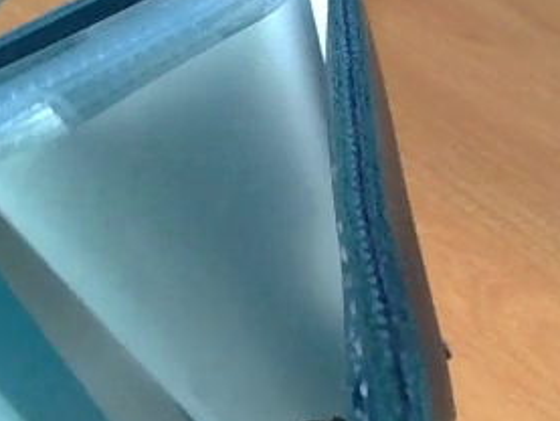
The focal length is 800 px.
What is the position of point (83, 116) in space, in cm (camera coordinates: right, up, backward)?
(-2.2, 1.1, -9.3)

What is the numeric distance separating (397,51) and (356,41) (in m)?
0.43

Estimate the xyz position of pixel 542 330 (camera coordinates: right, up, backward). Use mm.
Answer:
(142, -65, -419)

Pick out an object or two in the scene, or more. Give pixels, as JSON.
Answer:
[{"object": "pale sleeves", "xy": [166, 245]}]

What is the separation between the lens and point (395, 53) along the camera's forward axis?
51.1cm

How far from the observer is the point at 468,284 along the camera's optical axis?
1.448 ft

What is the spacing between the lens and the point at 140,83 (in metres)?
0.09

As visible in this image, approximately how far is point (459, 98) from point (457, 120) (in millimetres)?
15

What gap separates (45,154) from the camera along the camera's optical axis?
93mm

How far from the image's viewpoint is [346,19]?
0.306 ft

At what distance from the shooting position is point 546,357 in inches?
16.28

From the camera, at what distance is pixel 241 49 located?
0.10 m

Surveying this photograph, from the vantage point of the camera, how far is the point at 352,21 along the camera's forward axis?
3.67 inches
